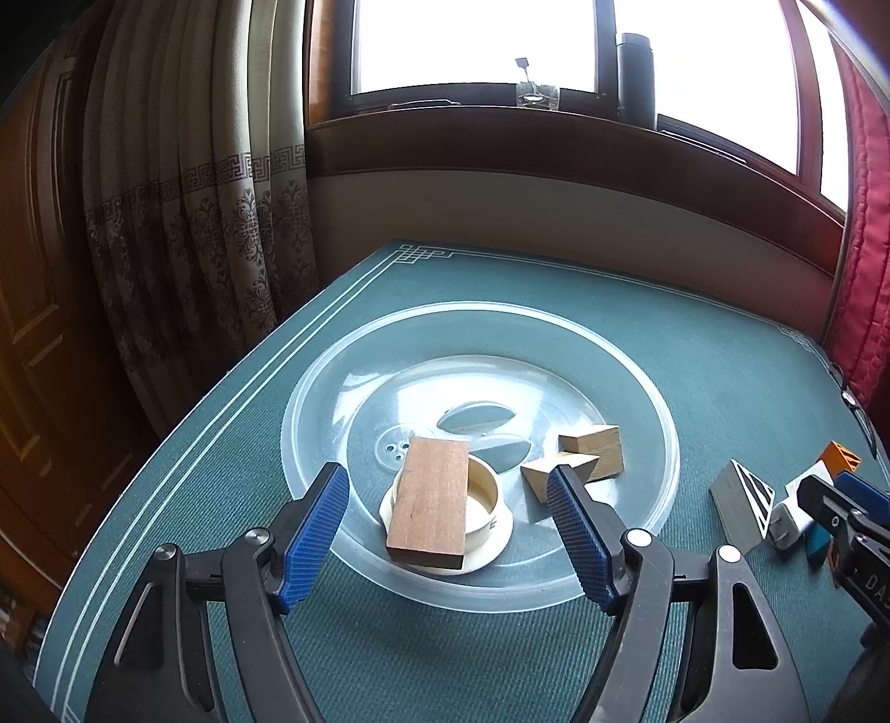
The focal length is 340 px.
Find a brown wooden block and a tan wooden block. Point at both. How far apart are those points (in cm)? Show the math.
Brown wooden block: pixel (428, 530), depth ≈ 11.2 cm
Tan wooden block: pixel (535, 470), depth ≈ 17.2 cm
Offset across the image ≈ 5.4 cm
Depth offset = 17.2 - 11.2 = 6.0 cm
Distance = √(offset across the image² + depth offset²) = √(5.4² + 6.0²) = 8.1 cm
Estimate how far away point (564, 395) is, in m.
0.232
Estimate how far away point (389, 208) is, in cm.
54.0
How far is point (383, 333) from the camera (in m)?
0.244
